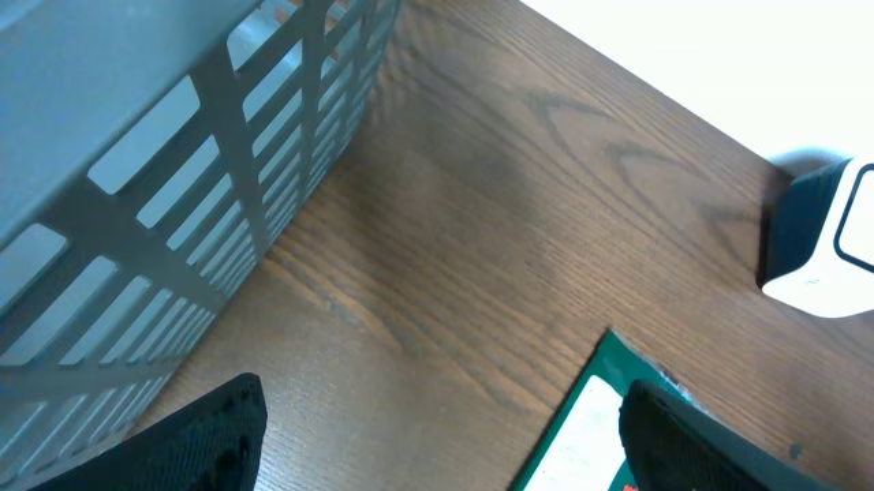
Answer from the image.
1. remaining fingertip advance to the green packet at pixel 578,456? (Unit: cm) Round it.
15
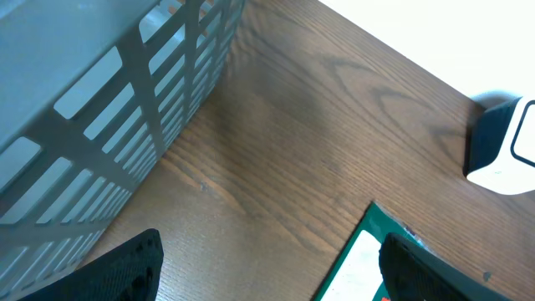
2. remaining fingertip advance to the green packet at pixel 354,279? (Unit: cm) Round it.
15
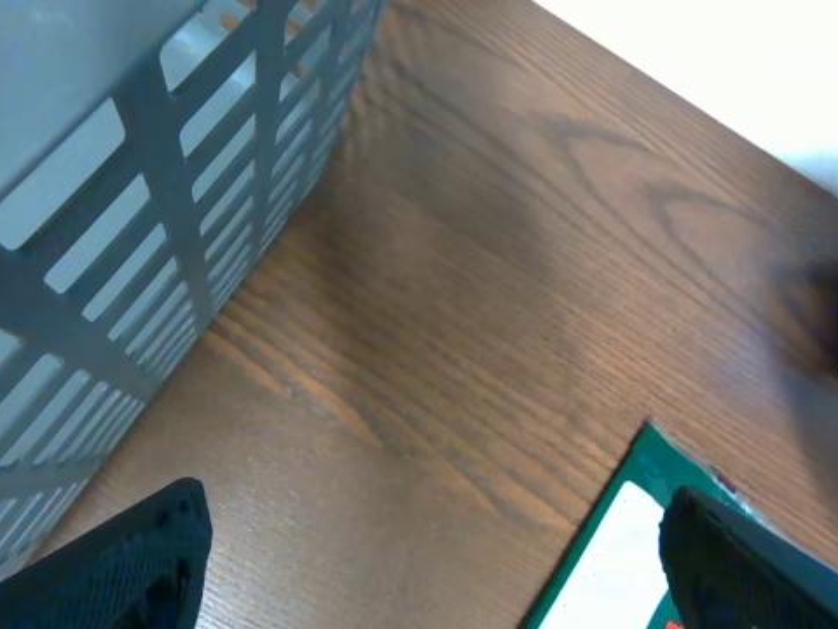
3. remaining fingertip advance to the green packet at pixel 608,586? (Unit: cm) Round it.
15
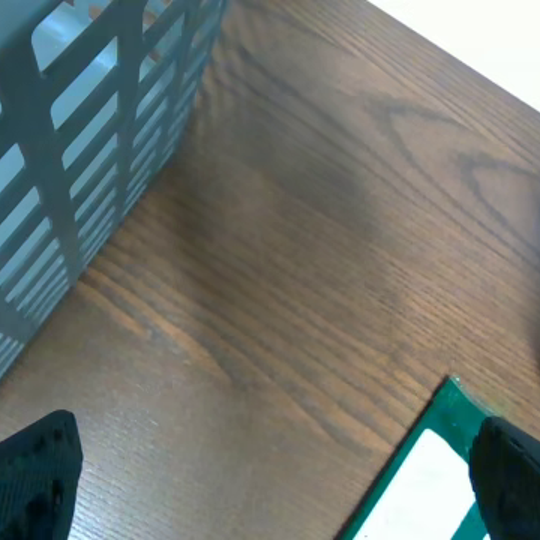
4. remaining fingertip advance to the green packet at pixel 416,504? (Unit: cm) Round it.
15
